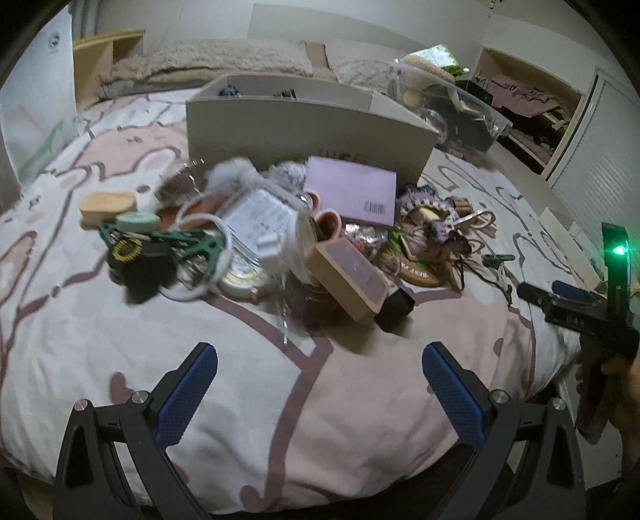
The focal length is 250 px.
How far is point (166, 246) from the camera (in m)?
0.18
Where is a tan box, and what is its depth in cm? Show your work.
Position in the image: (347, 276)
Endpoints: (318, 243), (380, 310)
Span in the image = sqrt((380 - 318)**2 + (310 - 243)**2) = 91 px
Real span ~ 6.4 cm
Depth = focal length * real span / span in the image = 250 * 6.4 / 91 = 17.6 cm
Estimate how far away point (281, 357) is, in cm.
16.7
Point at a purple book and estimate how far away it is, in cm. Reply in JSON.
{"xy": [352, 192], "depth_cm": 24.0}
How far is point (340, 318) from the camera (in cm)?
19.6
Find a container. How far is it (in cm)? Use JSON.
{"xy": [308, 132], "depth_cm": 24.5}
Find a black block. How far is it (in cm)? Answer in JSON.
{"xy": [393, 306], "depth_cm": 19.2}
